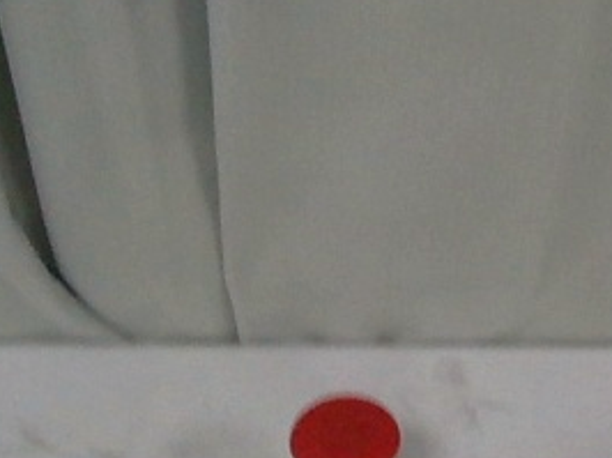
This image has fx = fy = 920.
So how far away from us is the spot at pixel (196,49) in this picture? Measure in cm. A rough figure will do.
That's 33 centimetres.
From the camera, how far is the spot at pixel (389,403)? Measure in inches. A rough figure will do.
About 17 inches from the camera.
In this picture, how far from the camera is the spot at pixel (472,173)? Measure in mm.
Looks like 358 millimetres.
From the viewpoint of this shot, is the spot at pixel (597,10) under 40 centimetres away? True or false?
True.
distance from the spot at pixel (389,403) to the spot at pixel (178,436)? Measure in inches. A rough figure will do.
I get 4 inches.
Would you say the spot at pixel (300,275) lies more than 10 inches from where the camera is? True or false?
True.
